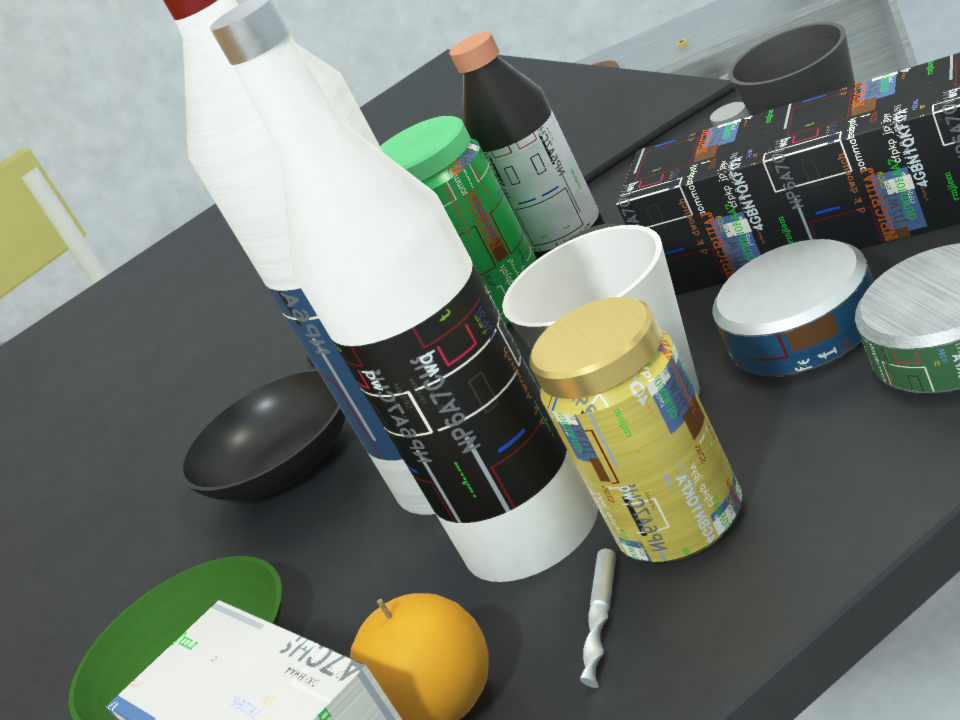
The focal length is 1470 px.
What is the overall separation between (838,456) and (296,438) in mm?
388

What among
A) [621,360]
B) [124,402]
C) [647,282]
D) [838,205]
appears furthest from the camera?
[124,402]

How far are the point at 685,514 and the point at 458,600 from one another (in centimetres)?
13.6

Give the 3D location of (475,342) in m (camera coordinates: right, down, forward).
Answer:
(-0.002, -0.008, 0.678)

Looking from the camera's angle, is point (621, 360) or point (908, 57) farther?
point (908, 57)

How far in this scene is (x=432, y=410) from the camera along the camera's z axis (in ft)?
2.24

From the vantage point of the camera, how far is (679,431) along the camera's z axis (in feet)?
2.15

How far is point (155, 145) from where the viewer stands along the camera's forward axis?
12.829 feet

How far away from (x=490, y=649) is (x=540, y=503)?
7.4 cm

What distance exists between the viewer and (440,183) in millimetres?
906

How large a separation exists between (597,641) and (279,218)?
256 mm

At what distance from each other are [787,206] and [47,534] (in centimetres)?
54.7

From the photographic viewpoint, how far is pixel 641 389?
0.64 meters

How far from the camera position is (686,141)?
897mm

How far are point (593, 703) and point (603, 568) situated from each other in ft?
0.26

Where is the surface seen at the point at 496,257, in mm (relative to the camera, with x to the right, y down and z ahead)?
(10, -65, 935)

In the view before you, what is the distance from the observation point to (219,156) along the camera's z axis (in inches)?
28.05

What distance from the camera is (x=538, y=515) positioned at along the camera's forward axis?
2.348ft

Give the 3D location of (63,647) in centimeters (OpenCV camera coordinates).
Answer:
(-24.9, 17.2, 87.7)

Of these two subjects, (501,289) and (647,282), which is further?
(501,289)

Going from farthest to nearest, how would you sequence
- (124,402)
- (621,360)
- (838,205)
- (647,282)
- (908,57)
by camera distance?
(908,57), (124,402), (838,205), (647,282), (621,360)

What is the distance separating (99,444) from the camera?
3.619 feet

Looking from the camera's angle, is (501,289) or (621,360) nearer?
(621,360)
